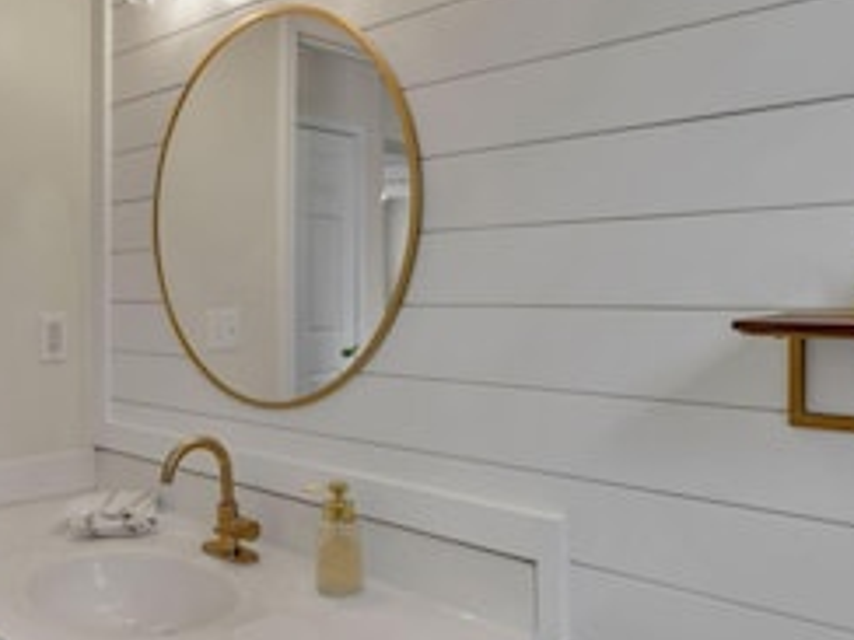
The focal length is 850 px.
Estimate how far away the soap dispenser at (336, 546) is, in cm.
135.3
